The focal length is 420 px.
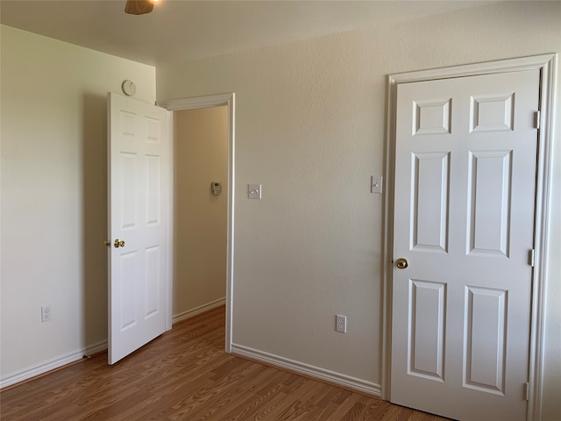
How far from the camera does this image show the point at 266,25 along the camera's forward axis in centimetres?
268

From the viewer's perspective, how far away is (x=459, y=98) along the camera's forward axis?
2363 millimetres

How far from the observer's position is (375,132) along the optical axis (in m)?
2.66

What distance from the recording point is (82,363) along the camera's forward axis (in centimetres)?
317

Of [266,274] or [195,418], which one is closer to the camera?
[195,418]

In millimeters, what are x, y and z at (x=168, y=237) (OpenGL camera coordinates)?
(-1014, -243, -3795)

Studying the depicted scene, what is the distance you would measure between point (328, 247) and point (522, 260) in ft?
3.82

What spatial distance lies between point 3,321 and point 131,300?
2.82 feet

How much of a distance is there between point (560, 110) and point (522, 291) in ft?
3.18

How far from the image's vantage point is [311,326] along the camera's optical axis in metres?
3.00

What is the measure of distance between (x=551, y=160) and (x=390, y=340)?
1388 mm

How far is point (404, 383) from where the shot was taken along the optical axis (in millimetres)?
2605

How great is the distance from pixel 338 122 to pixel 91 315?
7.97 ft

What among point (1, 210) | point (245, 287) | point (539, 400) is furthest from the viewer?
point (245, 287)

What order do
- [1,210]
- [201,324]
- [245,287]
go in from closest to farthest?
[1,210]
[245,287]
[201,324]

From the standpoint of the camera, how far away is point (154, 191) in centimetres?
356

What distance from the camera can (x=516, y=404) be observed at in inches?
90.7

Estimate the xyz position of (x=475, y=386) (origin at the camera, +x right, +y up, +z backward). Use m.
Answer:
(1.12, -1.01, -2.41)

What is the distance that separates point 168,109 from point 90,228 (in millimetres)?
1211

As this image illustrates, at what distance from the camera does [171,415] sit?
8.16ft

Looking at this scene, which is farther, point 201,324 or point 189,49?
point 201,324

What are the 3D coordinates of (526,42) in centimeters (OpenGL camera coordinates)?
(130, 89, -221)
